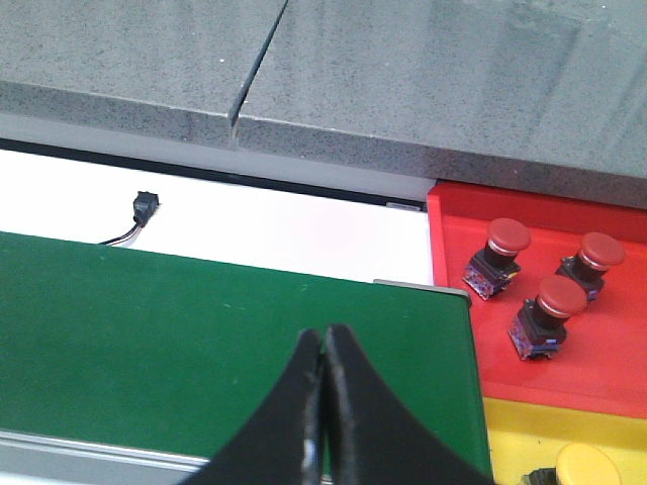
Q: Gripper's leading side when heading for the round red push button at (603,252), camera view: left or right?
A: right
Q: If the gripper must move toward the round red push button at (603,252), should it shift right or left in this view?
A: right
Q: If the goal is to get the red plastic tray at (596,374) nearer the photo's vertical midline, should I tap its left or right side?
A: right
Q: If the photo were flipped vertically, which side would the yellow plastic tray at (529,433) be on, left or right?
A: right
